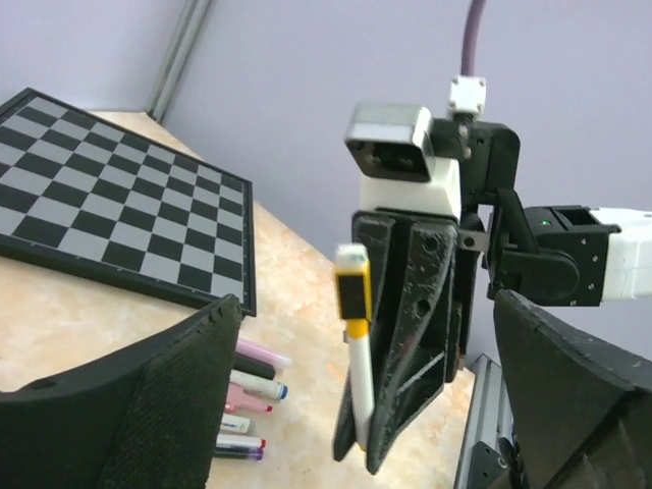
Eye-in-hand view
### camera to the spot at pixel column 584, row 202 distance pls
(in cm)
58.8 centimetres

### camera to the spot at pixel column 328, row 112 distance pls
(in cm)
71.4 centimetres

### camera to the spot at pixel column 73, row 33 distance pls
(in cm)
62.6 centimetres

